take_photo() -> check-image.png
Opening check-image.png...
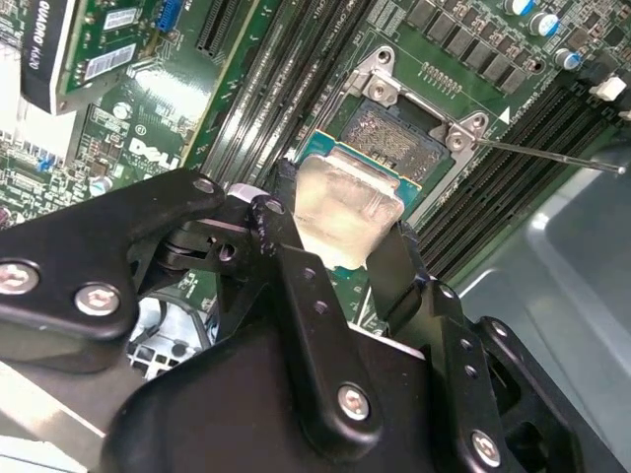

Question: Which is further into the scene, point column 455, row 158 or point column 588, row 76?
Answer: Point column 455, row 158

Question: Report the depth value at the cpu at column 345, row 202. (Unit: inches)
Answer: About 5.7 inches

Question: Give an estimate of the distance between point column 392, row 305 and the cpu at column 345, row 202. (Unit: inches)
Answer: About 1.6 inches

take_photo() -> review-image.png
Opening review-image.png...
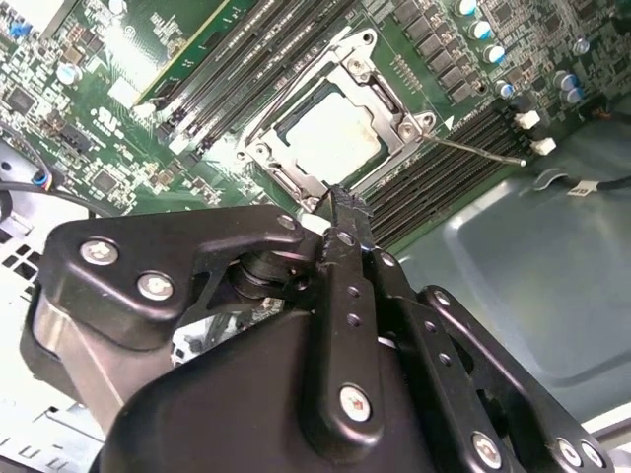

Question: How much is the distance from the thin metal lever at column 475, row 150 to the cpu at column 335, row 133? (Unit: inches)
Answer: About 3.3 inches

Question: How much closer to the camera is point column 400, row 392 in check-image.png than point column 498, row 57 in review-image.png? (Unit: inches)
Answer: 4.6 inches

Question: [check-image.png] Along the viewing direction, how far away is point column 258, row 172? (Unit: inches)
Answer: About 7.9 inches

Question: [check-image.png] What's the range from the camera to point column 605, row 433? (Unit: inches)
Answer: About 5.6 inches

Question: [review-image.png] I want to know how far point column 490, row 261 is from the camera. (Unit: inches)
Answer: About 8.4 inches

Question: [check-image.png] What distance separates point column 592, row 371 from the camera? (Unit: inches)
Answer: About 6.1 inches

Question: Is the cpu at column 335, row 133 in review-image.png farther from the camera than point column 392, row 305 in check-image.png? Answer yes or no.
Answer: Yes

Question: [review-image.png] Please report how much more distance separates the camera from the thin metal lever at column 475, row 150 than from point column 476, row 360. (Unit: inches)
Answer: About 4.9 inches

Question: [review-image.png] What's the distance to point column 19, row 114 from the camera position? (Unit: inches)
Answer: About 8.5 inches

